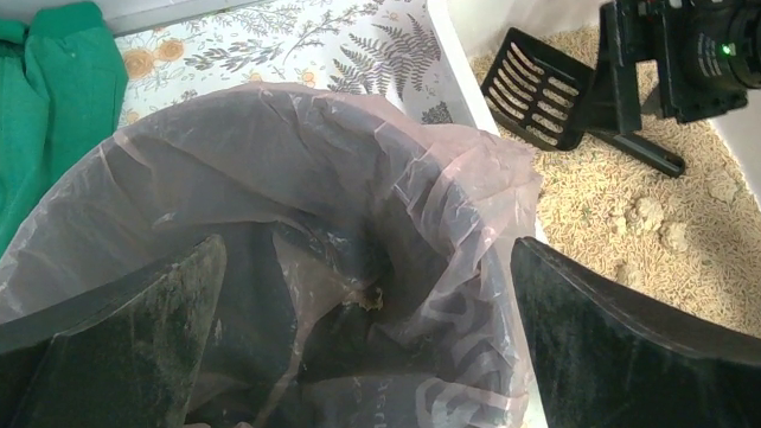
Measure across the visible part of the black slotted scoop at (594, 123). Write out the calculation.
True size ≈ 22.1 cm
Opposite edges: (490, 68), (683, 171)
Size in the image = √((683 − 490)² + (171 − 68)²) = 219 px
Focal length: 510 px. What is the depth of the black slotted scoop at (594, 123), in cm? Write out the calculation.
Depth = focal length × true size / size in the image = 510 × 22.1 / 219 = 51.5 cm
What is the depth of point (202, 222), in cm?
34.5
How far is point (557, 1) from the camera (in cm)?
51.6
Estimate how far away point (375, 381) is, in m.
0.294
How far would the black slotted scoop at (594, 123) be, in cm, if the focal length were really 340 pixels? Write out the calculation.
Depth = focal length × true size / size in the image = 340 × 22.1 / 219 = 34.3 cm
